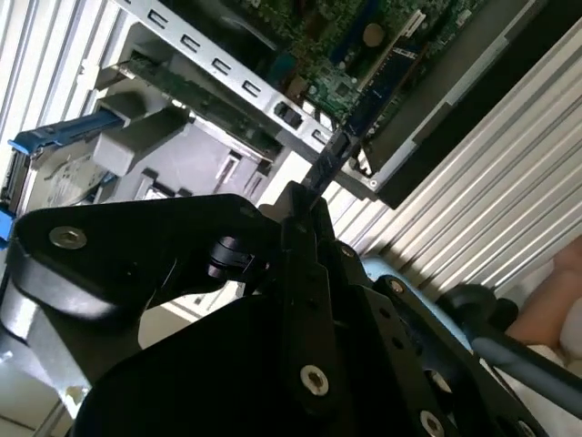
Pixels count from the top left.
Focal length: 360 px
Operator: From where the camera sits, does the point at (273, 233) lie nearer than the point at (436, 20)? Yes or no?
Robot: yes
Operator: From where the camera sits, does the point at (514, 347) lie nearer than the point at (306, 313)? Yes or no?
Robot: no
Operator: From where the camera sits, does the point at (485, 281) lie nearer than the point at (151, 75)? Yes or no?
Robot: no
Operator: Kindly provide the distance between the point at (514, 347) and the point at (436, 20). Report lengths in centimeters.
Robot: About 37.8 cm, straight-line.
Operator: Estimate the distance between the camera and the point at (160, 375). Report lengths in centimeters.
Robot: 6.0 cm, roughly.
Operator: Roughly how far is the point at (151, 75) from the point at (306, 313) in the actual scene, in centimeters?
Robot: Close to 31.8 cm.
